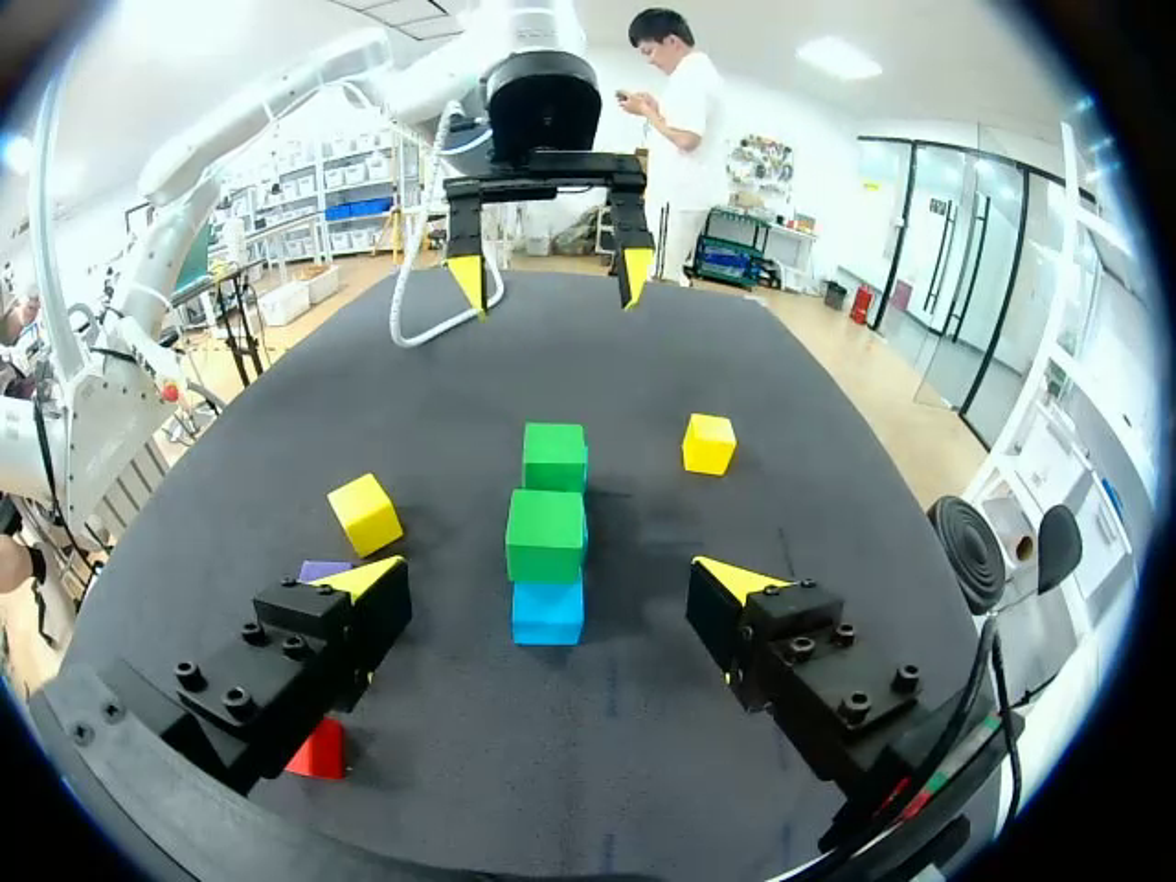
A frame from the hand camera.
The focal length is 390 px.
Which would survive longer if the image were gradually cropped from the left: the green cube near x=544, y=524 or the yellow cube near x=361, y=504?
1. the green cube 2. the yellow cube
1.

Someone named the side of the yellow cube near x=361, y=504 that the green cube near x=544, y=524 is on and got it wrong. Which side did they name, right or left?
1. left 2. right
1.

